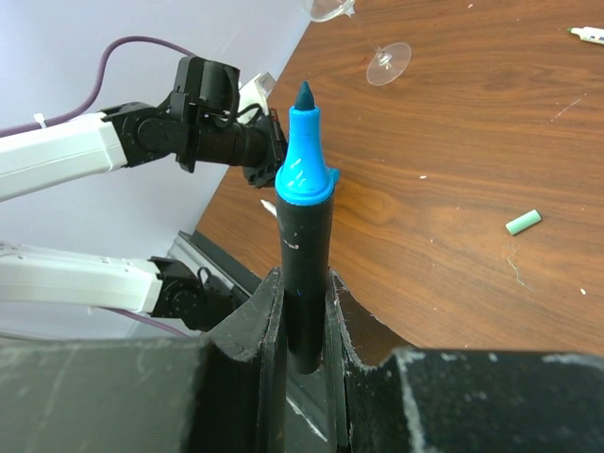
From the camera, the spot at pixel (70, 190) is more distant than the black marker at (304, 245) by 55.6 centimetres.
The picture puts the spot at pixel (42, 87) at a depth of 59.0 centimetres.
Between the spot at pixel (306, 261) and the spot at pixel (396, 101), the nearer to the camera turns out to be the spot at pixel (306, 261).
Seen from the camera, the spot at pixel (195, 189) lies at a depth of 80.6 centimetres.
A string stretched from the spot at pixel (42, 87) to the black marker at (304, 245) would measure 69.0 centimetres.
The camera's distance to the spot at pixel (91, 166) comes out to 38.0 centimetres.
